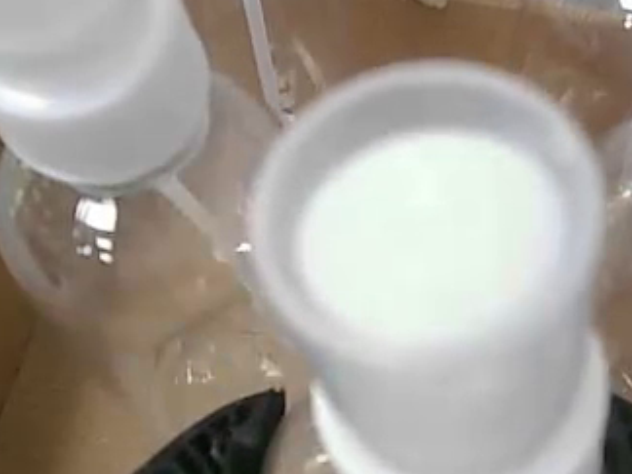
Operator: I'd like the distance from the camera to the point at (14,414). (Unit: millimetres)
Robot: From the viewpoint of this photo, the point at (14,414) is 203 millimetres away.
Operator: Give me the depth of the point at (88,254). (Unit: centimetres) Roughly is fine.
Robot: Looking through the camera, the point at (88,254) is about 12 centimetres away.
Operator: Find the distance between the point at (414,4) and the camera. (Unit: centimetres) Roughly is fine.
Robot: The camera sees the point at (414,4) at a depth of 20 centimetres.
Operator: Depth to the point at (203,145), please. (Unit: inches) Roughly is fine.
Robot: The estimated depth of the point at (203,145) from the camera is 4 inches.
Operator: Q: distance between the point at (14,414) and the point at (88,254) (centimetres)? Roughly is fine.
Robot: Straight-line distance, the point at (14,414) to the point at (88,254): 10 centimetres.
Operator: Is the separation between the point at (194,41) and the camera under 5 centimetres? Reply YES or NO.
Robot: NO
